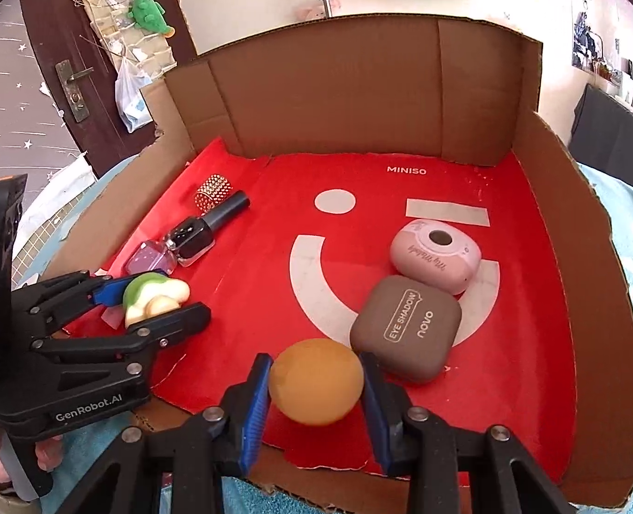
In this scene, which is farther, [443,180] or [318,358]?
[443,180]

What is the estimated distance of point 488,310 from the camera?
5.35 inches

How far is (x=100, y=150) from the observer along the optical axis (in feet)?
2.385

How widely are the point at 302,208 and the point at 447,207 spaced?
0.113 meters

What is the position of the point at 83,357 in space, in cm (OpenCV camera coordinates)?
(-10.9, 4.3, 9.2)

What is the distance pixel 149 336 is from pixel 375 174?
21.1cm

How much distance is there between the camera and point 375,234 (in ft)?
0.624

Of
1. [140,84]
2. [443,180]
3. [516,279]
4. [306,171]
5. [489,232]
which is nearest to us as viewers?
[516,279]

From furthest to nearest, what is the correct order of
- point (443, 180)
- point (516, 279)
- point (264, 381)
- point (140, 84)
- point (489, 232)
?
point (140, 84)
point (443, 180)
point (489, 232)
point (516, 279)
point (264, 381)

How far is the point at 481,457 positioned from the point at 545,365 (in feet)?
0.260

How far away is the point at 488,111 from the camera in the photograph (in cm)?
18.2

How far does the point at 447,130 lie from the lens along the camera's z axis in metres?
0.211

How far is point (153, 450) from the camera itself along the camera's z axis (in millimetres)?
57

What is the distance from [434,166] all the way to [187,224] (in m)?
0.215

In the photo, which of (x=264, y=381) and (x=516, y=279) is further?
(x=516, y=279)

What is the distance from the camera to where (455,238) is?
14.6 cm

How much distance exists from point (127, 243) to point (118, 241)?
47 millimetres

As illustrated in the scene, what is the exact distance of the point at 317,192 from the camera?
9.09 inches

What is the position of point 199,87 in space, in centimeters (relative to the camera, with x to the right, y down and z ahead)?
(-12.2, -18.4, 24.5)

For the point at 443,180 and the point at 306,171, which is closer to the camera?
the point at 443,180

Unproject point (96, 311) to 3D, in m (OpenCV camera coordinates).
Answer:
(-0.176, 0.038, 0.173)

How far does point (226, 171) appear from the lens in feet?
0.940

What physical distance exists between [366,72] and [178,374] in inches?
10.22
